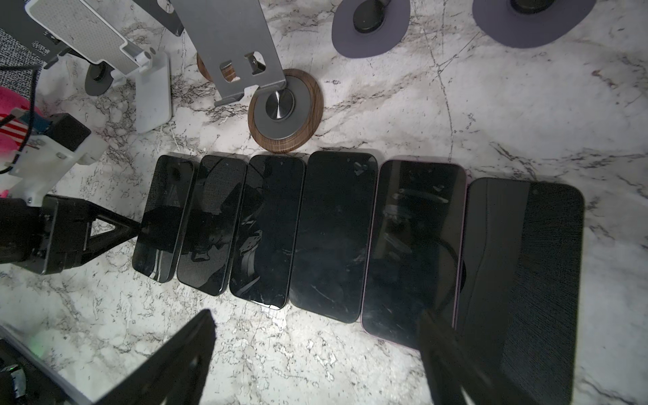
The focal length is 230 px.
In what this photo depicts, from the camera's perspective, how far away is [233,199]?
0.859ft

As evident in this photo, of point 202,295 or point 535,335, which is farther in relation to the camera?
point 202,295

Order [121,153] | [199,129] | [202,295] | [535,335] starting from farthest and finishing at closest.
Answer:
[121,153] → [199,129] → [202,295] → [535,335]

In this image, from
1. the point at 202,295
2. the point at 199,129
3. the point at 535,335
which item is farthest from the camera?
the point at 199,129

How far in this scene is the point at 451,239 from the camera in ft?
0.601

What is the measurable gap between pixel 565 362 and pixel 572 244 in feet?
0.245

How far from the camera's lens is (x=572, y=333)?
0.510 feet

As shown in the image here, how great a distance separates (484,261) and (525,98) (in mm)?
132

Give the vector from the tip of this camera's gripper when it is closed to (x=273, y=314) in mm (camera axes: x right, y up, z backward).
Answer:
(-41, -66, -139)

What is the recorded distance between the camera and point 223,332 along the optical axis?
0.249 meters

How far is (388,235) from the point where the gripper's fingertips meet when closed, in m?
0.125

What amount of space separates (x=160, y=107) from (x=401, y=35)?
1.068 ft

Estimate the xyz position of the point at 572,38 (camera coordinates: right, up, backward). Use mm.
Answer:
(211, 118, -184)

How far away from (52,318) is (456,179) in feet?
1.886

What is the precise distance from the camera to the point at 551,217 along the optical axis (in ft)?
0.546

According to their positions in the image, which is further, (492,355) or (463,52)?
(463,52)

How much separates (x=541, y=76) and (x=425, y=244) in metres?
0.162

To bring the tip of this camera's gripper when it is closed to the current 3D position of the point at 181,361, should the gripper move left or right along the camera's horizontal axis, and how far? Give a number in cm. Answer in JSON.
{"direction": "left", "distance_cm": 4.1}

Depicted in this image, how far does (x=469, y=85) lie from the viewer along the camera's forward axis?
20.4cm

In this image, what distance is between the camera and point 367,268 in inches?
7.92

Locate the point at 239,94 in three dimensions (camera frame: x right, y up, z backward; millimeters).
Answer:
(-67, 84, -204)

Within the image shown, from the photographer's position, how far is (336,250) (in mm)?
212

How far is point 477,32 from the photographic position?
208 millimetres

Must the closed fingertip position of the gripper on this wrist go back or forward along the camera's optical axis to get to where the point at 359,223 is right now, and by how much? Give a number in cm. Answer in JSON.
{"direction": "forward", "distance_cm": 11.4}

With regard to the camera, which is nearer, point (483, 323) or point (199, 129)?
point (483, 323)

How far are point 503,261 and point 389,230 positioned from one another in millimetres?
84

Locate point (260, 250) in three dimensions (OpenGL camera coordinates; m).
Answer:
(-0.057, -0.056, -0.240)
